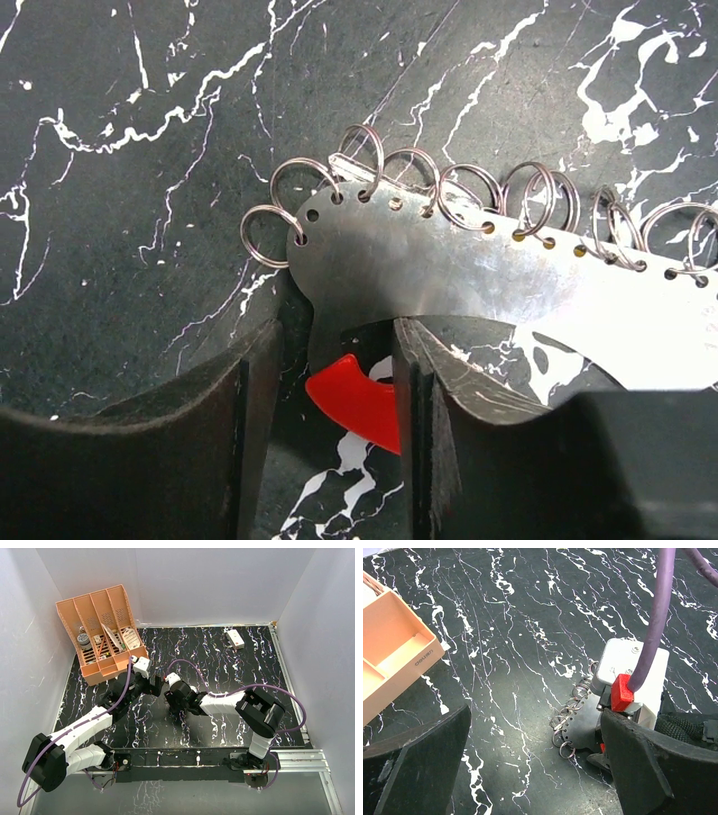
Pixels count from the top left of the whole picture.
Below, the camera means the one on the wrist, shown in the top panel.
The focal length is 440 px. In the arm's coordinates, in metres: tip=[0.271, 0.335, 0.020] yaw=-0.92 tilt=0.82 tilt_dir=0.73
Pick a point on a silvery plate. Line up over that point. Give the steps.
Silvery plate: at (449, 265)
Spot straight below the gripper: (336, 322)
Gap right in the image ≈ 0.037 m
Gap up in the image ≈ 0.019 m
Image right, in the arm's axes = (cos(yaw), sin(yaw)) = (cos(-0.92), sin(-0.92)) = (0.606, -0.796)
Image up, in the arm's axes = (-sin(yaw), cos(yaw)) = (0.796, 0.606)
Move = gap right × image right + gap up × image up = 0.037 × (0.606, -0.796) + 0.019 × (0.796, 0.606) = (0.038, -0.018) m
Goal = tip + move = (0.271, 0.335) + (0.038, -0.018) = (0.309, 0.317) m
Length of the move = √(0.038² + (-0.018)²) = 0.042 m
Lined up before moving (within 0.02 m)? 0.042 ≥ 0.02, so no
